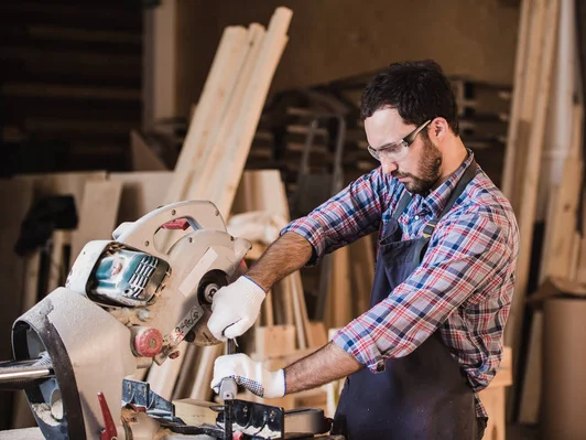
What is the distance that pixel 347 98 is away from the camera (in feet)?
20.2

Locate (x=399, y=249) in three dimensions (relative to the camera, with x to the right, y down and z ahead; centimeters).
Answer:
(25, 7, 233)

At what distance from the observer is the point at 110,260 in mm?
2022

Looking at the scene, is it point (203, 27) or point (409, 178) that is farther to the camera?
point (203, 27)

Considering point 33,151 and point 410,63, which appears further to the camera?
point 33,151

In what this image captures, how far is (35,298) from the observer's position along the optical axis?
17.7 ft

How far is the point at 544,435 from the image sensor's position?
482 centimetres

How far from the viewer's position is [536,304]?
5.08 meters

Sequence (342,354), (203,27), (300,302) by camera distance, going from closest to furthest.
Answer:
(342,354)
(300,302)
(203,27)

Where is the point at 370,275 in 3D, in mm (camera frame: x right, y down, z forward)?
(410, 291, 5281)

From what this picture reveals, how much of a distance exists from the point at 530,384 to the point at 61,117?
185 inches

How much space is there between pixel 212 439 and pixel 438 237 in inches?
25.7

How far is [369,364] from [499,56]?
4.29 metres

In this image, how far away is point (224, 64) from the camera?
481cm

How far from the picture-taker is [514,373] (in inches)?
209

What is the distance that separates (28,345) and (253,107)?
103 inches

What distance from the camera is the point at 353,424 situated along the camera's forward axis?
2311 mm

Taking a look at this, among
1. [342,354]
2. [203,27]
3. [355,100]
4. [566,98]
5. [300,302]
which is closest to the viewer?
[342,354]

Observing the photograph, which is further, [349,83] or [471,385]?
[349,83]

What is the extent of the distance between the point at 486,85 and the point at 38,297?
9.29ft

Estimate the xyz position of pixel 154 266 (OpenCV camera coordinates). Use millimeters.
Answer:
(-281, 94, 2038)

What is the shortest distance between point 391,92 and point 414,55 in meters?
4.25

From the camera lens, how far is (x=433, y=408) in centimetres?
224
